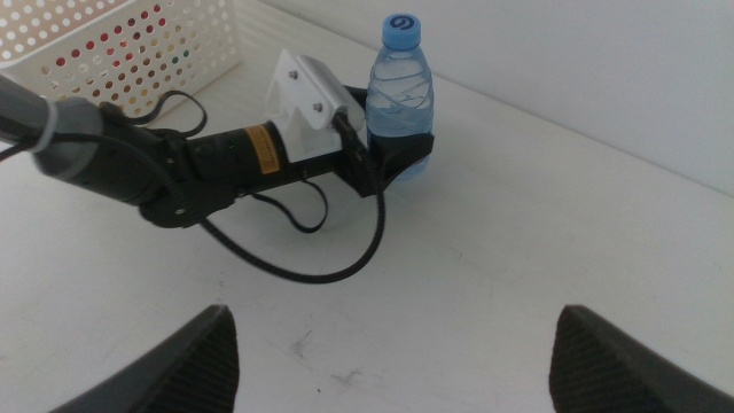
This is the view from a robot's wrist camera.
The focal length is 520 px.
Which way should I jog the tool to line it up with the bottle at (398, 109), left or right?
Right.
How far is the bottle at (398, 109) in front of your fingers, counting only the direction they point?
35cm.
